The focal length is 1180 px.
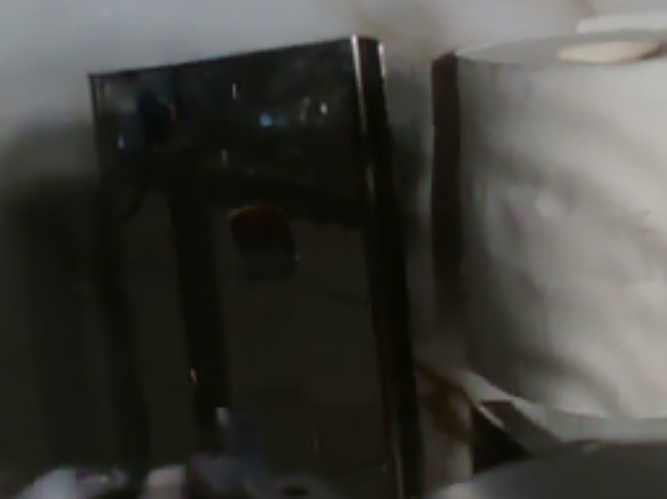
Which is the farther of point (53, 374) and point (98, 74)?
point (53, 374)

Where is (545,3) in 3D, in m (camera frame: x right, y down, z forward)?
(0.074, -0.086, 0.424)

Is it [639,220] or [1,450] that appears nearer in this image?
[639,220]

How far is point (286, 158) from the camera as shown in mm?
413

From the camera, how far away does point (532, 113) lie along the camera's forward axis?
1.177ft

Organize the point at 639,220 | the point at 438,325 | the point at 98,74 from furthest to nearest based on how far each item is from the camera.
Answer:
1. the point at 438,325
2. the point at 98,74
3. the point at 639,220

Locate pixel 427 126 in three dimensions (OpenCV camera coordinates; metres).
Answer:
(0.033, -0.044, 0.428)

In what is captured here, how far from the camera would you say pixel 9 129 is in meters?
0.398

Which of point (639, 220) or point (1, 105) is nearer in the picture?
point (639, 220)

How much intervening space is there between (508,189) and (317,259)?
0.273 ft

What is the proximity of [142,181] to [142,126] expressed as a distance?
19 mm

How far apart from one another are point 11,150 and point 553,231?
0.597 feet

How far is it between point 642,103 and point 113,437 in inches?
8.66

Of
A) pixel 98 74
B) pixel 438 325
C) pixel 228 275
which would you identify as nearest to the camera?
pixel 98 74

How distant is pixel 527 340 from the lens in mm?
381

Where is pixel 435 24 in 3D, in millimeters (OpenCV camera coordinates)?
(35, -79, 418)

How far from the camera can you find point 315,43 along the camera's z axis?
1.344 ft

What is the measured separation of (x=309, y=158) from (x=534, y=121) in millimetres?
88

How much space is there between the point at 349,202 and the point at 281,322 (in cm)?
5.0

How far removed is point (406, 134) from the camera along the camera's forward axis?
1.401 ft

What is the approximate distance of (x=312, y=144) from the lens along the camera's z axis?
41.4cm

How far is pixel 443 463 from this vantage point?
1.529ft

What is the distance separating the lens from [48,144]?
0.402 m
